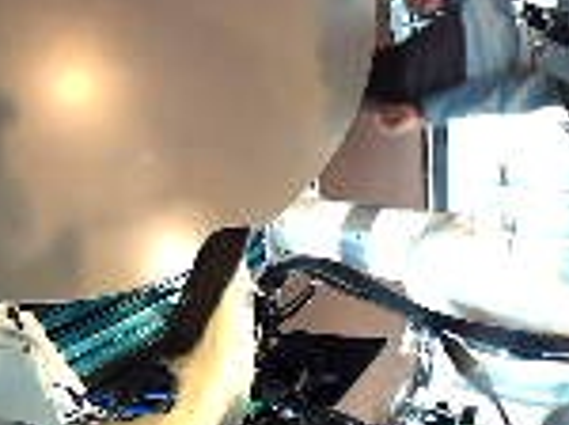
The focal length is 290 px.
- depth to the point at (62, 165) (cm): 18
- distance from camera to the point at (176, 176) (cm): 25
- the point at (339, 70) vs the point at (85, 130) farther: point at (339, 70)
- more distant: the point at (218, 149) or the point at (51, 66): point at (218, 149)
- sensor-to-point at (92, 142) distance (cm): 20
- direct distance the point at (51, 66)–the point at (176, 176) (cm): 14
